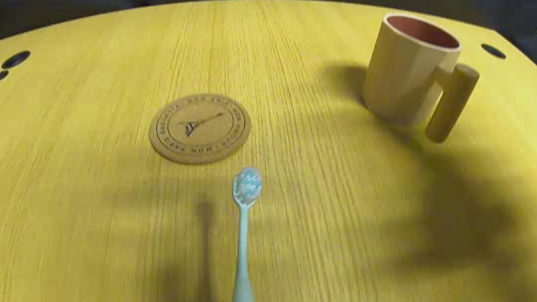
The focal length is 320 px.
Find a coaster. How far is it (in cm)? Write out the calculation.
Location: (200, 129)
Opposite edges: (150, 128), (249, 128)
Size in pixels = 249 − 150 = 99 px
Physical size ≈ 8.9 cm
Depth = focal length × physical size ÷ size in pixels = 320 × 8.9 ÷ 99 = 28.8 cm
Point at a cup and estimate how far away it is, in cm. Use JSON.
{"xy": [416, 89], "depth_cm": 23.4}
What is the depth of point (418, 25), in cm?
23.5
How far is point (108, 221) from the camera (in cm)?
21.7
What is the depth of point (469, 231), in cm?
20.2
